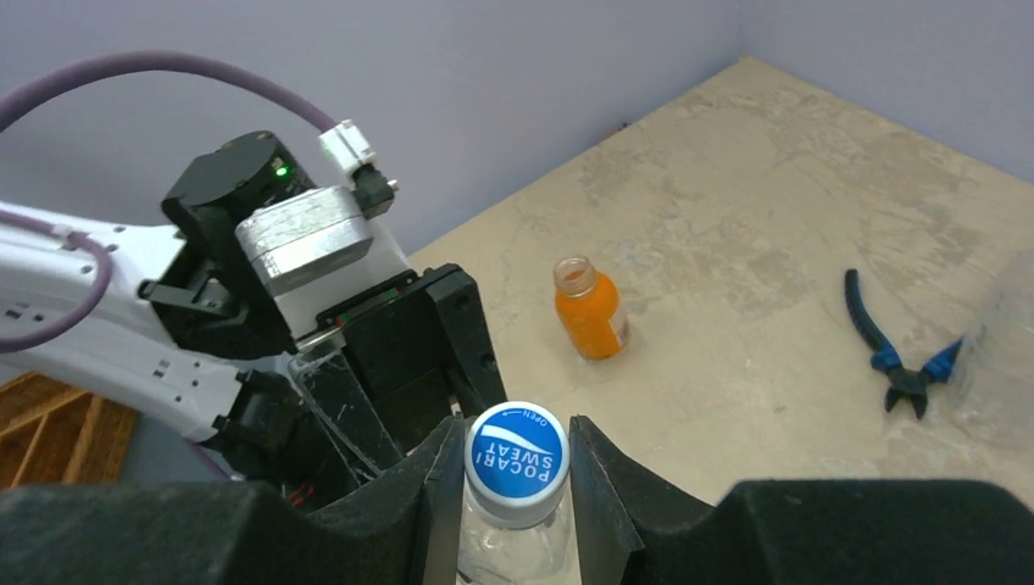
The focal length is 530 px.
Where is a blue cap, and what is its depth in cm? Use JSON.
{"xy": [515, 457], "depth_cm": 13.7}
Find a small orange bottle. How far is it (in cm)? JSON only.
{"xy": [594, 317], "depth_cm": 50.5}
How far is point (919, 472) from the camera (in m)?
0.40
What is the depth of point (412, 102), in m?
0.69
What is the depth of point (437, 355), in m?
0.26
